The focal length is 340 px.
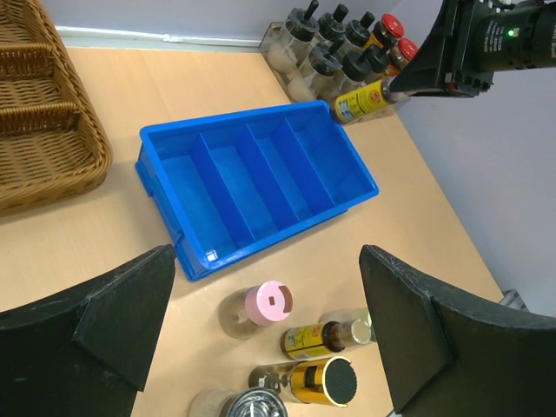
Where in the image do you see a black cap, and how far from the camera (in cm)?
(328, 380), 30.9 cm

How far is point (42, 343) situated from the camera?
6.9 cm

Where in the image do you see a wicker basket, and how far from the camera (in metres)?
[52,130], 0.440 metres

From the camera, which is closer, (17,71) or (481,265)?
(17,71)

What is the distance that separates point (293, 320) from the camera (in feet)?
1.650

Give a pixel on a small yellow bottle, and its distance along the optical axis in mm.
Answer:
(314, 339), 413 mm

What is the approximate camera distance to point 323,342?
0.401 m

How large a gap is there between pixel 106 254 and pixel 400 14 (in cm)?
85.7

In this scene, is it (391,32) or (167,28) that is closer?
(167,28)

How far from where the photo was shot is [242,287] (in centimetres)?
48.6

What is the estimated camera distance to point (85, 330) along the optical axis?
3.29 inches

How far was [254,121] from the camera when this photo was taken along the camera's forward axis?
1.753 feet

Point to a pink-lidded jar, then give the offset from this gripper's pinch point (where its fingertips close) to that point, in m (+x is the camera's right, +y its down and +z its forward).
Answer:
(268, 302), offset (-0.007, 0.084, 0.231)

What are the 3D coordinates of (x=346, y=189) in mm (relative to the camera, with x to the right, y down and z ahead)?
(121, -44, 628)

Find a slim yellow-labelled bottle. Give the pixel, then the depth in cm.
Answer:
(362, 102), 47.9 cm

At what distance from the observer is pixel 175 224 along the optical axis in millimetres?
415

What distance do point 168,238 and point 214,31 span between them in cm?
43.0

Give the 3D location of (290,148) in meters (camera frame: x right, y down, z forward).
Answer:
(0.017, -0.113, 0.591)

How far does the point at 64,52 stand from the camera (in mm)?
431

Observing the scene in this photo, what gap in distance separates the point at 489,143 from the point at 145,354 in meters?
0.836

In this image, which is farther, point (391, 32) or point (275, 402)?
point (391, 32)

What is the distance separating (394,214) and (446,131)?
271 mm
